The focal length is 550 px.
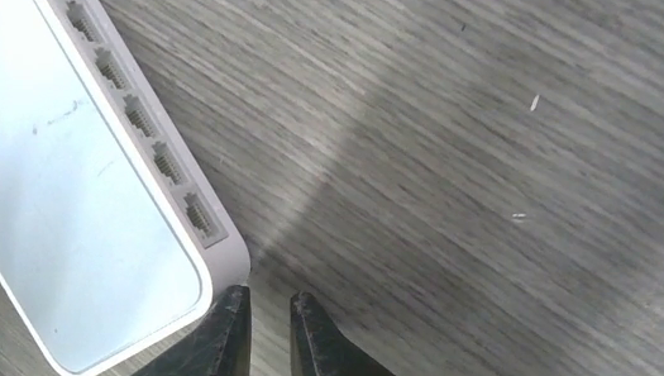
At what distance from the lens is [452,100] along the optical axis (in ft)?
0.421

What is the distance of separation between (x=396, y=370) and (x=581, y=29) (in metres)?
0.090

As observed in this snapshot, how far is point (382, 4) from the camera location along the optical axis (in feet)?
0.424

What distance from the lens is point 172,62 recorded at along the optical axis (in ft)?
0.487

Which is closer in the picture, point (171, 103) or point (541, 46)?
point (541, 46)

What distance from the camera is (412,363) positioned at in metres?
0.142

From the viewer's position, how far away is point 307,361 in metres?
0.091

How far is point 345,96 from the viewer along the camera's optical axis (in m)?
0.135

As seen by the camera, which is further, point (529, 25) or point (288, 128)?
point (288, 128)

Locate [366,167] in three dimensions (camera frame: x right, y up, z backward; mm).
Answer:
(8, 5, -137)

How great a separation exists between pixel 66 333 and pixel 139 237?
0.043 meters

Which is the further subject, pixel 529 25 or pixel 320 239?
pixel 320 239

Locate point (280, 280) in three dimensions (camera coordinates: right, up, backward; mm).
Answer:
(-15, -26, -150)

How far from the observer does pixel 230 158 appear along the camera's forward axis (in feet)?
0.486

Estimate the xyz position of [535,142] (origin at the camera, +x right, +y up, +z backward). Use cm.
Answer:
(4.4, 1.0, -12.4)

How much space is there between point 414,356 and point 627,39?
0.279ft

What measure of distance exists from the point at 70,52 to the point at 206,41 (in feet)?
0.112

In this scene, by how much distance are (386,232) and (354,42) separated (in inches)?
1.81

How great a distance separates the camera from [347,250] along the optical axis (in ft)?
0.466

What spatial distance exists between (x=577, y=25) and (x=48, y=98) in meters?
0.123

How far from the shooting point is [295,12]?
0.136 metres
